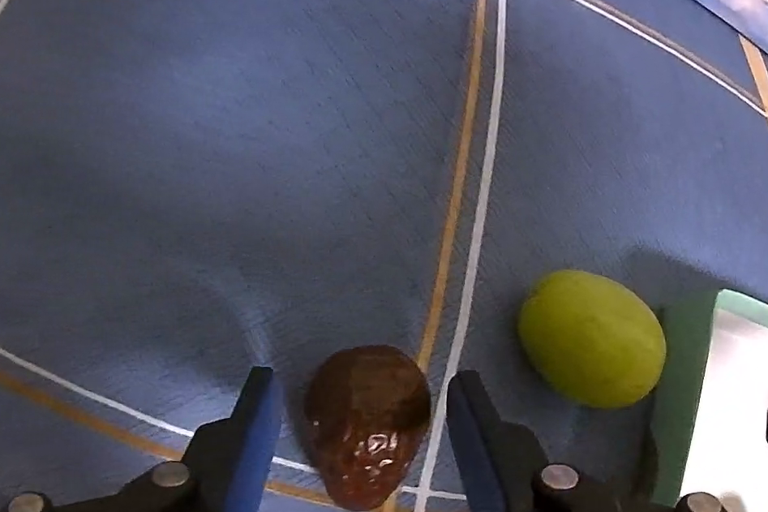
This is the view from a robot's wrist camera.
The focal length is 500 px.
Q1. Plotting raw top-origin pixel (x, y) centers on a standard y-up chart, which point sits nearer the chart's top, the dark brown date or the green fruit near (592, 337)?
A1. The dark brown date.

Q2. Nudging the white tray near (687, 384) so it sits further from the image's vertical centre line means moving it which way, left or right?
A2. Right.

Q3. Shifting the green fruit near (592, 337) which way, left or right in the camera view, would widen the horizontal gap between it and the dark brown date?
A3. Right.

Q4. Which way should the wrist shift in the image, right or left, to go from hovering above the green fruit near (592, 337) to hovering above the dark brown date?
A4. Left.

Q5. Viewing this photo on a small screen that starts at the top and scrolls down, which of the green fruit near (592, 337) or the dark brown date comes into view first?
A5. The green fruit.

